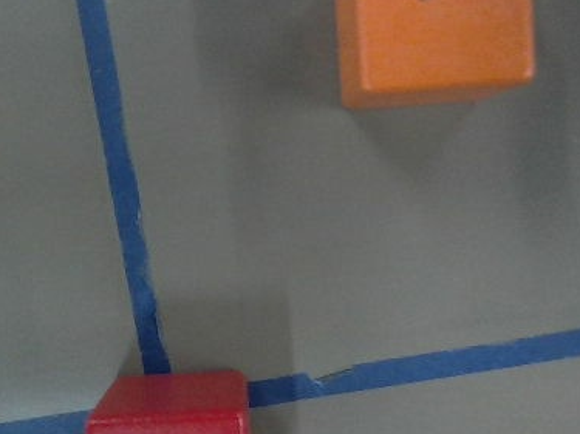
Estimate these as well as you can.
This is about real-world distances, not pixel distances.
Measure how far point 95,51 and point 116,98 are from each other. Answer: Approx. 1.8 cm.
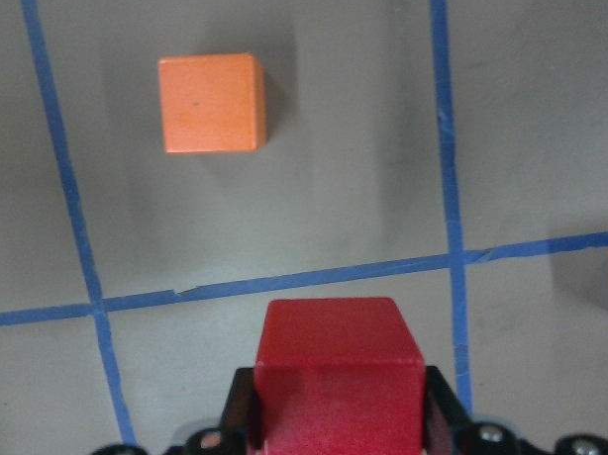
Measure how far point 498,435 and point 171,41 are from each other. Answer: Approx. 26.7 cm.
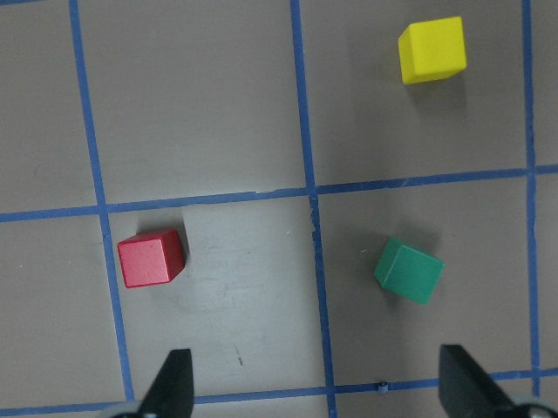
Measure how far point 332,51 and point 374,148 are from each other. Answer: Approx. 11.4 cm.
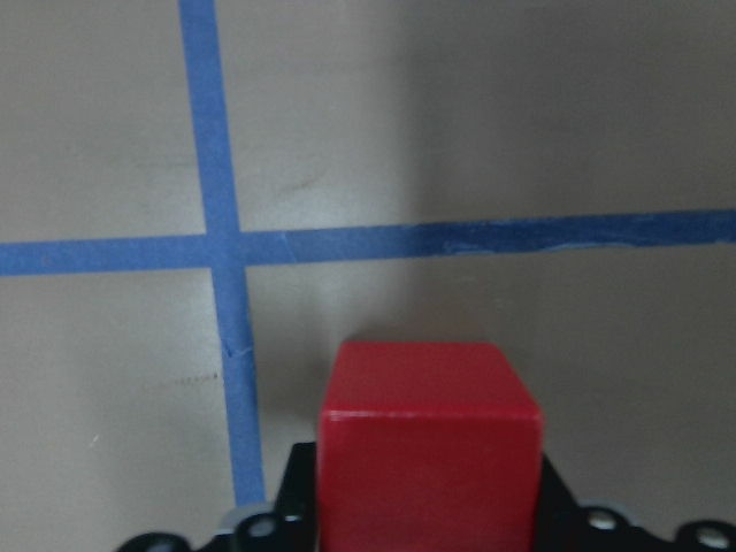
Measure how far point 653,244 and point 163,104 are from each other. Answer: Approx. 14.9 cm.
